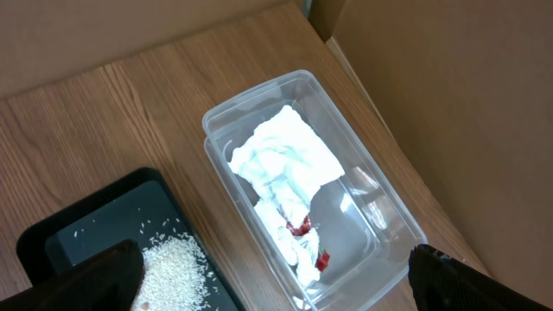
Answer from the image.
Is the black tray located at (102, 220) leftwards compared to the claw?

yep

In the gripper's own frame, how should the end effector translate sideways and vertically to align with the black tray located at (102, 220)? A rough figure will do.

left by 25 cm and down by 18 cm

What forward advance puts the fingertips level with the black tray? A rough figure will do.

about 24 cm

